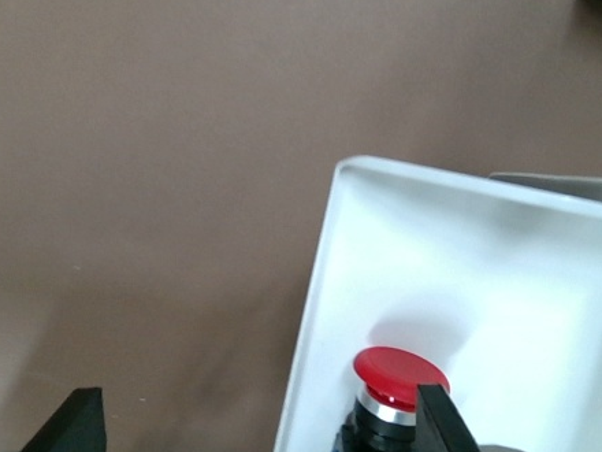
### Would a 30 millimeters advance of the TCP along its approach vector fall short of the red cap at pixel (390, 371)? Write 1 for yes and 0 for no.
1

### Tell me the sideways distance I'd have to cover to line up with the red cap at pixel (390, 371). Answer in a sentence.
That's 49 millimeters to the right.

